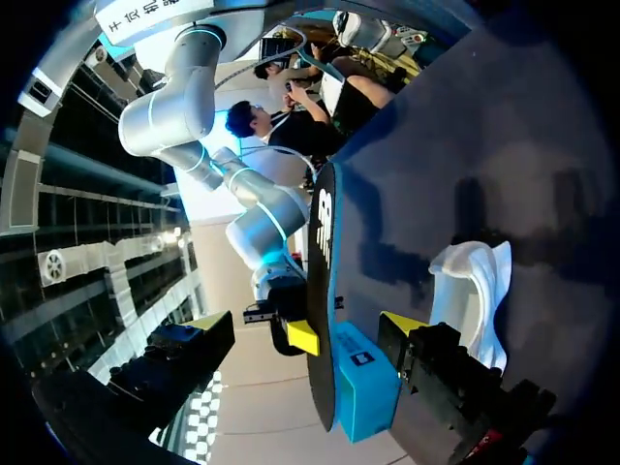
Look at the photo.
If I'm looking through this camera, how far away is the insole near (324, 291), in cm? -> 14.4 cm
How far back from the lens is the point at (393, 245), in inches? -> 17.7 in
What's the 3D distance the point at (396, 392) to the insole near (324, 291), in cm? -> 52.2 cm
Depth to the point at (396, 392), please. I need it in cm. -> 40.4 cm
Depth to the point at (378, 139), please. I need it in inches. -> 17.5 in
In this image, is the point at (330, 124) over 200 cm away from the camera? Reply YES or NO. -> NO
